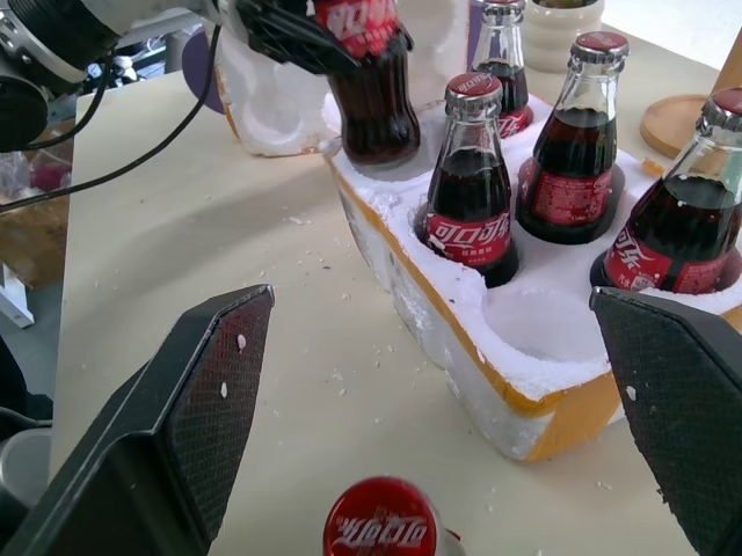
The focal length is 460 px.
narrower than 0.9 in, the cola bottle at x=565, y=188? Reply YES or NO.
NO

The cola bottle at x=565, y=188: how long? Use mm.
118 mm

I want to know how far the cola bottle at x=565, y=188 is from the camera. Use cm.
26.9 cm

